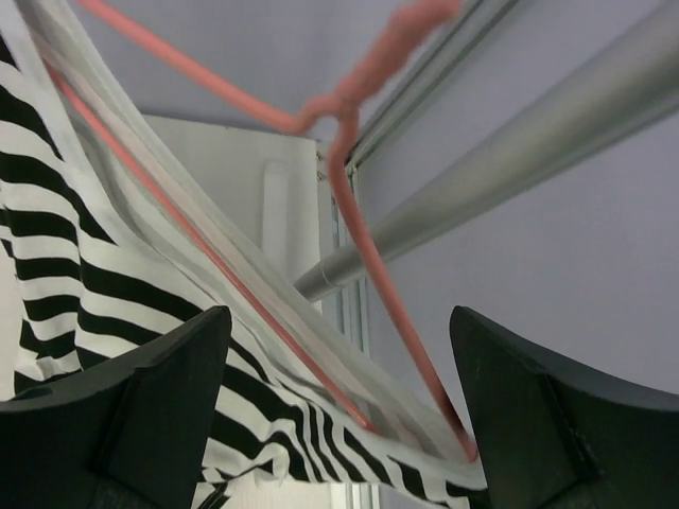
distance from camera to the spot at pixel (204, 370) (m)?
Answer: approx. 0.118 meters
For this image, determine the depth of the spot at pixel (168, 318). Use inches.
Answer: approx. 10.5 inches
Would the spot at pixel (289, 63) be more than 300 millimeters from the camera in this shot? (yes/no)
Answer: yes
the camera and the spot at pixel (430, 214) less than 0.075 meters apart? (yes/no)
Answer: no
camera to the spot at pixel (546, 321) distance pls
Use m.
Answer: approx. 0.308 meters
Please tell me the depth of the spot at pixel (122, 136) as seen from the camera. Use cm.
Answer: approx. 16.8 centimeters
